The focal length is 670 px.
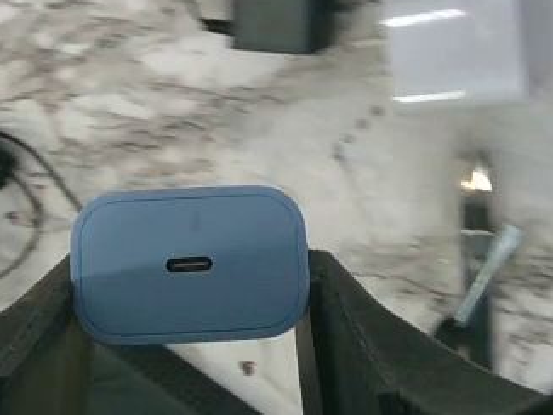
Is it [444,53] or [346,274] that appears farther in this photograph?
[444,53]

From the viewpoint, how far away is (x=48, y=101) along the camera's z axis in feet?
1.050

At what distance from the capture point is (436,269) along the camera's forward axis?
10.66 inches

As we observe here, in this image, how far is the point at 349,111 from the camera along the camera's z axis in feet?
0.858

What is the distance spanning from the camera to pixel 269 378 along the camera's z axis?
1.066ft

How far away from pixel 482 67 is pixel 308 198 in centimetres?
9.7

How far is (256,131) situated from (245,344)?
0.350ft

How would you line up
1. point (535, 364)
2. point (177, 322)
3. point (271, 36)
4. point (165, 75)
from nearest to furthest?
point (177, 322)
point (271, 36)
point (535, 364)
point (165, 75)

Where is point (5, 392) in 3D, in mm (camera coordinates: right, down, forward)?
(-32, 22, 77)

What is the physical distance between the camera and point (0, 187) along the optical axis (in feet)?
1.120

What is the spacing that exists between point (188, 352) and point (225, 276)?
23.4cm

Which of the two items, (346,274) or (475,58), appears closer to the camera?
(346,274)

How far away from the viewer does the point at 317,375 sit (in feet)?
0.394

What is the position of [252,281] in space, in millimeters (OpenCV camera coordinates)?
(-4, 13, 117)

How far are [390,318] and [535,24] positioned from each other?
0.162 metres

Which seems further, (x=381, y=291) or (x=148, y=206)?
(x=381, y=291)

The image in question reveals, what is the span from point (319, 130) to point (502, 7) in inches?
3.53

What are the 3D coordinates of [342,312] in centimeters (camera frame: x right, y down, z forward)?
(1.0, 1.6, 10.3)

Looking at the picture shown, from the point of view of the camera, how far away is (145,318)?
0.379ft

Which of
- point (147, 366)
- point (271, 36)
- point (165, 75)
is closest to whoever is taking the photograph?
point (271, 36)

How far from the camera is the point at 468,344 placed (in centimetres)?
26.7

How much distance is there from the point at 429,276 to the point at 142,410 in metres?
0.159

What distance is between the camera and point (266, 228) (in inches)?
4.70
